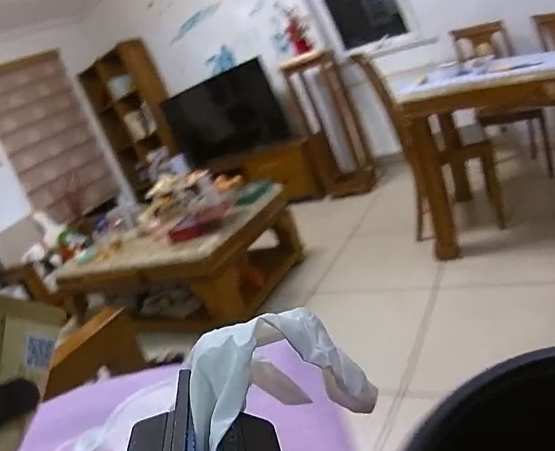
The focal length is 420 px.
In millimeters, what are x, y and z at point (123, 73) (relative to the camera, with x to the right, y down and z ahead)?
(-1639, -1758, 4334)

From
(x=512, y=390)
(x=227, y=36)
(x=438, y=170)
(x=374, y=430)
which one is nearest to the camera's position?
(x=512, y=390)

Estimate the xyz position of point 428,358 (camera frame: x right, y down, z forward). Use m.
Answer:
(0.595, 0.481, 1.504)

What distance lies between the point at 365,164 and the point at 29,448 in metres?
3.494

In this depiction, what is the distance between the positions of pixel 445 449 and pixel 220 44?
4.328 meters

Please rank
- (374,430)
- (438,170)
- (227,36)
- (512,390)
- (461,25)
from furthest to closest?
(227,36) → (461,25) → (438,170) → (374,430) → (512,390)

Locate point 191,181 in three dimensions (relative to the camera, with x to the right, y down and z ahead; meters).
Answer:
(-0.524, -0.280, 2.600)

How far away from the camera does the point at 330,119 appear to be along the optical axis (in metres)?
3.702

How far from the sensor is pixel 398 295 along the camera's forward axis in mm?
1975

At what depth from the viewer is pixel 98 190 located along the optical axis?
442.7cm

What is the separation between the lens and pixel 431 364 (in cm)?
147.0

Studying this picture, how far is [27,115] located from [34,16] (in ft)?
4.039

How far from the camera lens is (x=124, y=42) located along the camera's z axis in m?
4.128

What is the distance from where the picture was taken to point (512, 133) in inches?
128.14

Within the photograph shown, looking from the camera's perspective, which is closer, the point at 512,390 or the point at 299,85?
the point at 512,390

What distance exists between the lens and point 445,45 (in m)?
3.216

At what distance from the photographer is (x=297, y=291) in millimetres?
2322

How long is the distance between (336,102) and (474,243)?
179.1 centimetres

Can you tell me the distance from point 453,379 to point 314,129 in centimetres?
273.8

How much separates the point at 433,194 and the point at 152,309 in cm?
173.5

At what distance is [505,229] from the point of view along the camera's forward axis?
2.176 m

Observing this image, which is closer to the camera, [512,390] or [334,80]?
[512,390]
